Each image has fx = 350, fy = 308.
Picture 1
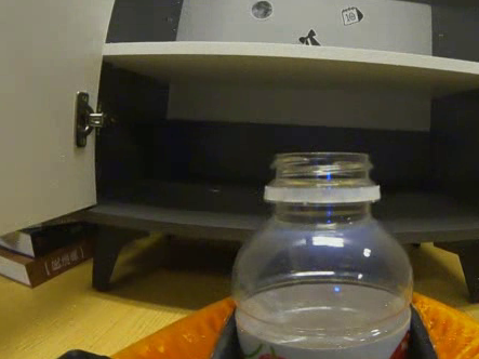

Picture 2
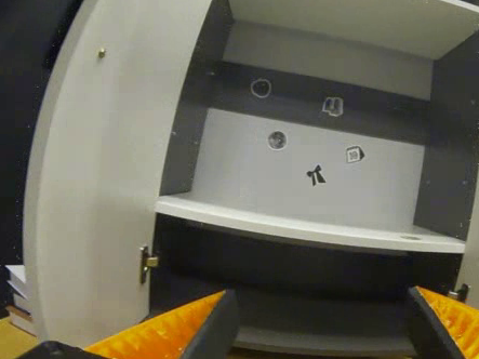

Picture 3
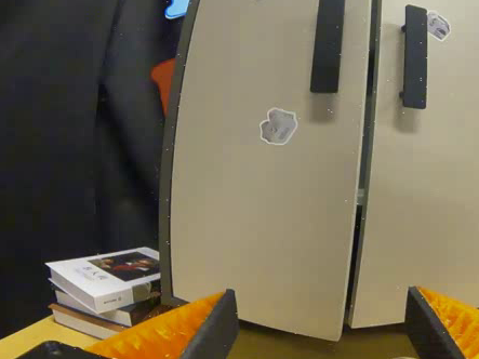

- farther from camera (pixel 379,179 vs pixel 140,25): pixel 140,25
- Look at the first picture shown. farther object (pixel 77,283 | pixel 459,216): pixel 77,283
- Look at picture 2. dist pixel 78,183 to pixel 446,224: 0.55 m
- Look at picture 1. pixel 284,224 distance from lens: 0.11 m
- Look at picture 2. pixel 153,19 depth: 0.30 m
